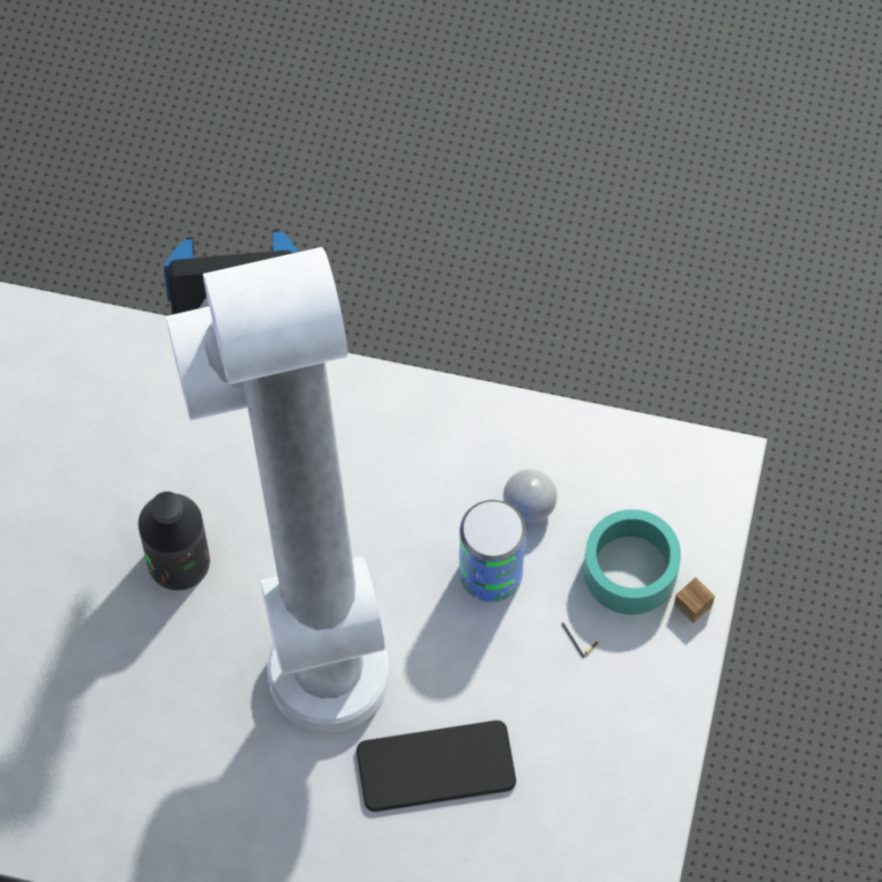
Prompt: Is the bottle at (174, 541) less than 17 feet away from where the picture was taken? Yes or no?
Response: Yes

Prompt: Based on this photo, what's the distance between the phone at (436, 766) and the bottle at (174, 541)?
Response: The distance is about 1 foot.

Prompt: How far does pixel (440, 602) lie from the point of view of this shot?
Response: 10 feet or so.

